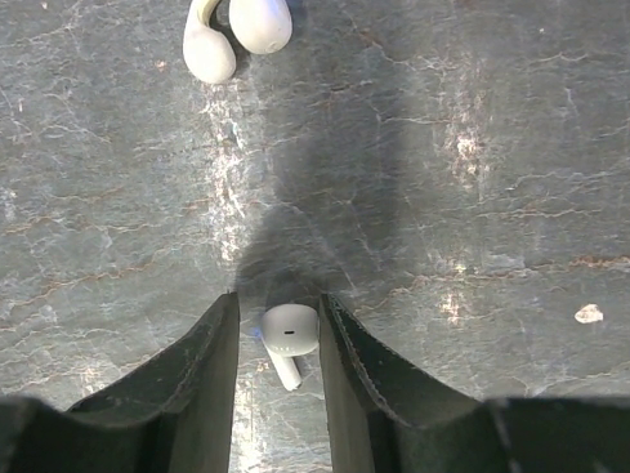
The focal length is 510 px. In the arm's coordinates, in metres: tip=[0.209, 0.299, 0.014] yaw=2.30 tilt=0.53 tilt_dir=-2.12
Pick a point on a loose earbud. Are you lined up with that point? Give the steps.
Loose earbud: at (289, 330)
Spot straight below the gripper: (282, 298)
Error right in the image ≈ 0.003 m
Error up in the image ≈ -0.009 m
Image right, in the arm's axes = (cos(yaw), sin(yaw)) = (cos(2.30), sin(2.30)) = (-0.666, 0.746)
Image up, in the arm's axes = (-sin(yaw), cos(yaw)) = (-0.746, -0.666)
Move = error right × image right + error up × image up = 0.003 × (-0.666, 0.746) + (-0.009) × (-0.746, -0.666) = (0.005, 0.008) m
Goal = tip + move = (0.209, 0.299) + (0.005, 0.008) = (0.214, 0.307) m
Length of the move = √(0.005² + 0.008²) = 0.009 m
Lined up (within 0.02 m)? 0.009 < 0.02, so yes
